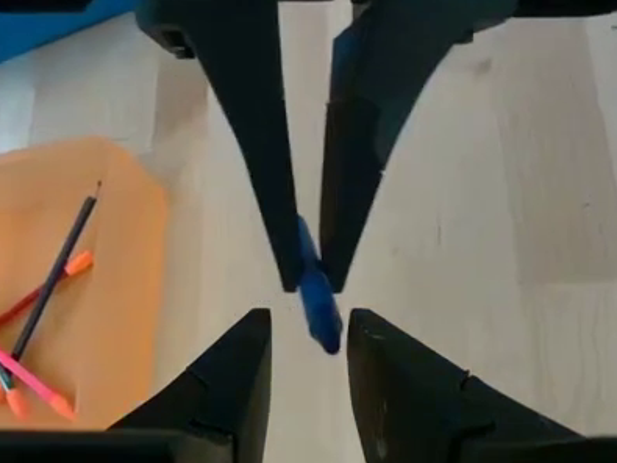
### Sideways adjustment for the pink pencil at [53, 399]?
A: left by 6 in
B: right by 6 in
A: left by 6 in

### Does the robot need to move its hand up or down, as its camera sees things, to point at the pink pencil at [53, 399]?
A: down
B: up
A: down

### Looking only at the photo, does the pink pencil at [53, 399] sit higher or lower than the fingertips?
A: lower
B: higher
A: lower

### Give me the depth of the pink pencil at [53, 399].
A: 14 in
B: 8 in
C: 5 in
A: 14 in

